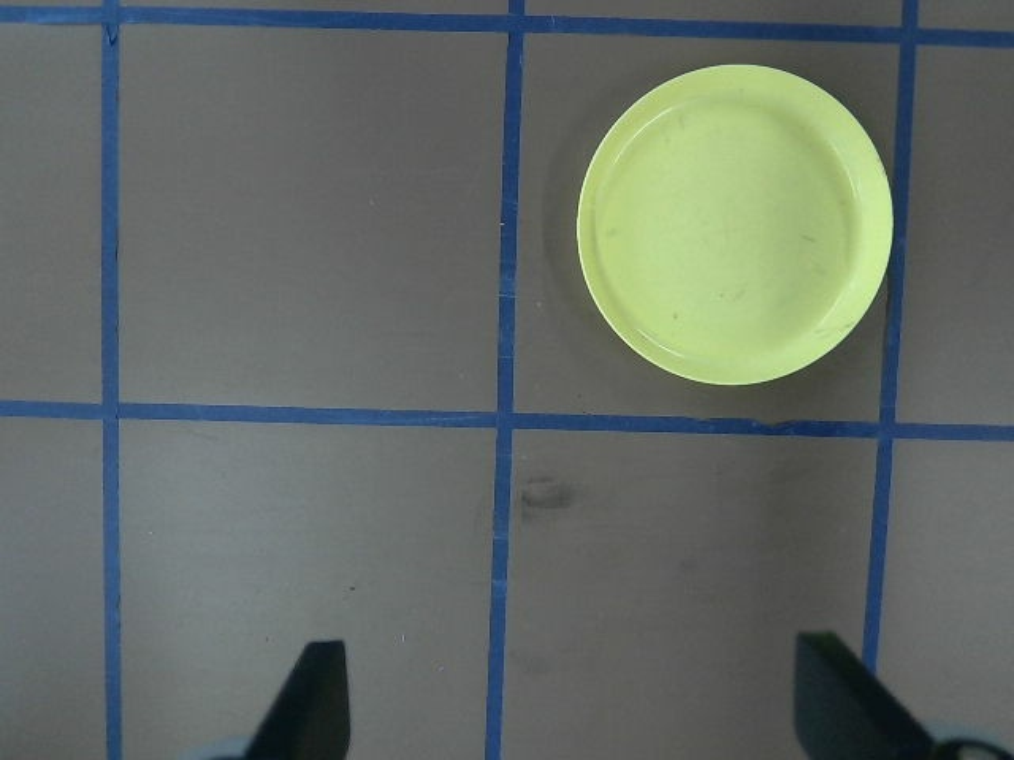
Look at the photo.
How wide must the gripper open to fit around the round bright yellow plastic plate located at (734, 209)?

7.2 inches

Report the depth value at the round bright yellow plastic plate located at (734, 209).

17.3 inches

